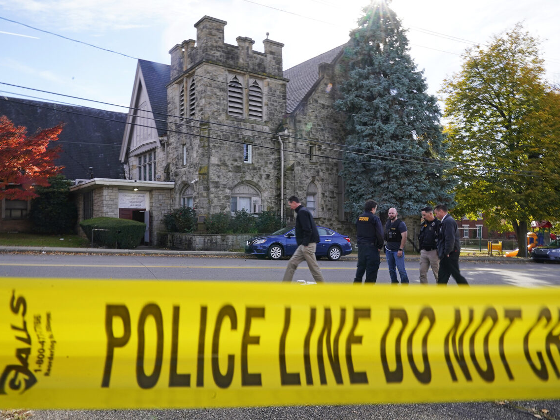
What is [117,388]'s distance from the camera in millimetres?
2882

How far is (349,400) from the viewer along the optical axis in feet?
10.4

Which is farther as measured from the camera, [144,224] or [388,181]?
[388,181]

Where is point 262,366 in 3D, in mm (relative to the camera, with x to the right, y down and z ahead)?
(-118, 1066, 3106)

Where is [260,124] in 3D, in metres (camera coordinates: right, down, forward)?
(-1.08, -4.69, 24.89)

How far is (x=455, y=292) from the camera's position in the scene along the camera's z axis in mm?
3559

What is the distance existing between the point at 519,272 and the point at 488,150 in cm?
1350

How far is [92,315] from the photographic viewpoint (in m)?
2.96

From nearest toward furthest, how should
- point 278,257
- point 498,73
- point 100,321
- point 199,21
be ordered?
point 100,321
point 278,257
point 199,21
point 498,73

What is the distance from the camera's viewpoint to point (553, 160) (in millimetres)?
27386

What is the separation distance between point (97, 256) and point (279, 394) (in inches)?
603

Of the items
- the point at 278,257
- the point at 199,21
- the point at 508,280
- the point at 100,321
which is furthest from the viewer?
the point at 199,21

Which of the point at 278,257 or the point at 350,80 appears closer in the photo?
the point at 278,257

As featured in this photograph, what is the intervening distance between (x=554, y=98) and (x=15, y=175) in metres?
29.8

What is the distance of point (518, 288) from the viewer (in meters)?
3.73

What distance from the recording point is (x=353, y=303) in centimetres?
336

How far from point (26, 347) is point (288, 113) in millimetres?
24971

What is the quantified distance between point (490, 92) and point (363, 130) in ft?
30.9

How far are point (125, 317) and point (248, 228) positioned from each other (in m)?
20.1

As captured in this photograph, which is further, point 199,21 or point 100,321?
point 199,21

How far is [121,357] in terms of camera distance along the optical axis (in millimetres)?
2925

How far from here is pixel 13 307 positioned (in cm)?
292

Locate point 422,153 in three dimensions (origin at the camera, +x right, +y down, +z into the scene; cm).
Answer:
(803, -319, 2578)
